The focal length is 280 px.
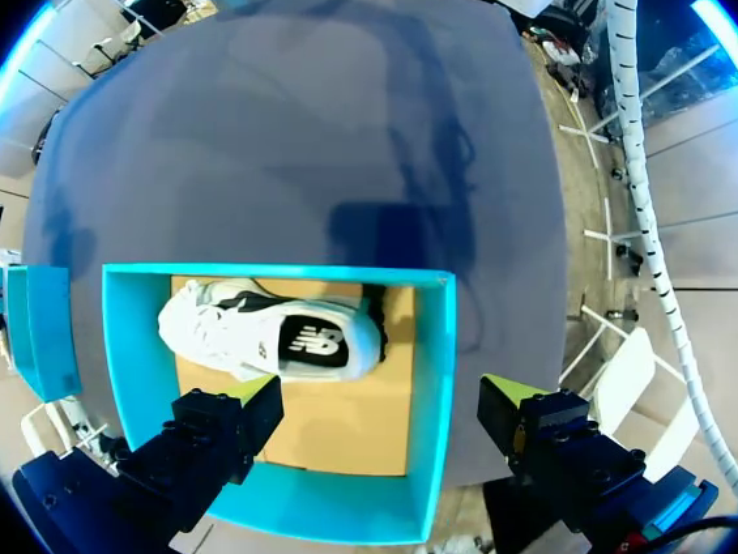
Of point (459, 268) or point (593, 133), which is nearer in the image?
point (459, 268)

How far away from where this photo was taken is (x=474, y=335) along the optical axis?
34.0 centimetres

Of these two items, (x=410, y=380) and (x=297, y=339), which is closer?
(x=297, y=339)

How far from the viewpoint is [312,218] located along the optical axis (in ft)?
1.13

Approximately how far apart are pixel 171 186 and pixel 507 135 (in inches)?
21.26

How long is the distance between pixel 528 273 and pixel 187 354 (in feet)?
1.49

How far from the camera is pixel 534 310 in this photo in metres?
0.34

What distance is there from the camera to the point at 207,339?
25.3 cm

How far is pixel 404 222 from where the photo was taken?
13.54 inches

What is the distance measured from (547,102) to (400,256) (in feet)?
5.32

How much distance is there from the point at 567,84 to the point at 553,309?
1752 millimetres

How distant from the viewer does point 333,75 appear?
35.1cm

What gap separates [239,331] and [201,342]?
0.199 feet

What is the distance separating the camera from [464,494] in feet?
3.60

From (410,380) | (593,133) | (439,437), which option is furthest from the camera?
(593,133)

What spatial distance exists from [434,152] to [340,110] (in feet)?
0.49

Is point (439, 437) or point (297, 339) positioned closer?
point (439, 437)

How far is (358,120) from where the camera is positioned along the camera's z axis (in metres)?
0.35

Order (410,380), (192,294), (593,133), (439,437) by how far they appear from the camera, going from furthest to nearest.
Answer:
1. (593,133)
2. (410,380)
3. (192,294)
4. (439,437)

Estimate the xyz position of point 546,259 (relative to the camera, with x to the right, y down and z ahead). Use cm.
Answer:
(25.7, -2.5, 34.1)

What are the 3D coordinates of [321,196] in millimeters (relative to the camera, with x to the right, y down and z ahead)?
(-62, -104, 346)

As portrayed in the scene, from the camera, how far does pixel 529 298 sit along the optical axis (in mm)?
340

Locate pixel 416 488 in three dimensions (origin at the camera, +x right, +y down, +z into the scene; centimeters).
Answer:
(5.3, 25.3, 25.7)
